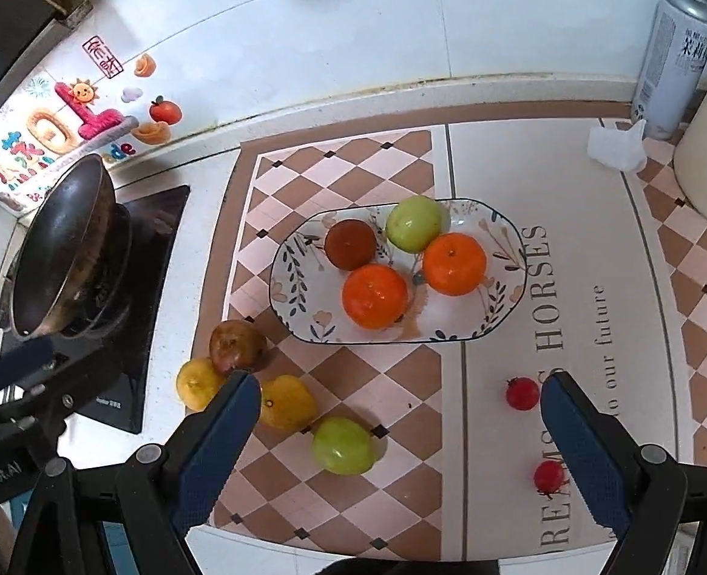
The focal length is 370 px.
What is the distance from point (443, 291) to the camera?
1.156ft

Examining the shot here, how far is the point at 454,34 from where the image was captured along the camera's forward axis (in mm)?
382

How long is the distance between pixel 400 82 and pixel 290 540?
594mm

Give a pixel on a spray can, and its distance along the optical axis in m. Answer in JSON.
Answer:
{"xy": [675, 54], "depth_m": 0.247}

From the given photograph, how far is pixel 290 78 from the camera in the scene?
0.469 metres

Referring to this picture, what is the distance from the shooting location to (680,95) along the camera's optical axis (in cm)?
29.1

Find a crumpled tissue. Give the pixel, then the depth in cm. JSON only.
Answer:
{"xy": [618, 145], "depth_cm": 37.5}

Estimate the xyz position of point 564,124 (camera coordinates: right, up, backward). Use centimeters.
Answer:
(28.6, 22.5, -42.3)

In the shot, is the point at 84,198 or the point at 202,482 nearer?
the point at 202,482

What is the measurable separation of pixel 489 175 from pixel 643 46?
0.314 m

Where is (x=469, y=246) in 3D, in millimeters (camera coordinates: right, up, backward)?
(110, 39, -346)

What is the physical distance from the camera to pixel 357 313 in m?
0.361

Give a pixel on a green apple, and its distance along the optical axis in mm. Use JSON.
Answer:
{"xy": [414, 222], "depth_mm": 366}

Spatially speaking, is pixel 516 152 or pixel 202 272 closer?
pixel 516 152

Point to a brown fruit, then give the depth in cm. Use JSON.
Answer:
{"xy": [349, 243], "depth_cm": 38.2}

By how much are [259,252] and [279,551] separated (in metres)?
0.372

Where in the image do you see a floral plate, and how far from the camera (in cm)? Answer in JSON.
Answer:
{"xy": [293, 278], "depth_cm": 44.0}

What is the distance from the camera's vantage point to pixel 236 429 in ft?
0.328

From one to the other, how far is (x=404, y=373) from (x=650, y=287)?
292 mm

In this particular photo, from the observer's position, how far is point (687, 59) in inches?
9.44

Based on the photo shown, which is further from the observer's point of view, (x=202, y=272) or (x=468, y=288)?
(x=202, y=272)

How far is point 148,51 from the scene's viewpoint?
1.312 ft

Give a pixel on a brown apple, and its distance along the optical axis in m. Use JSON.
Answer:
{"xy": [236, 345], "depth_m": 0.381}
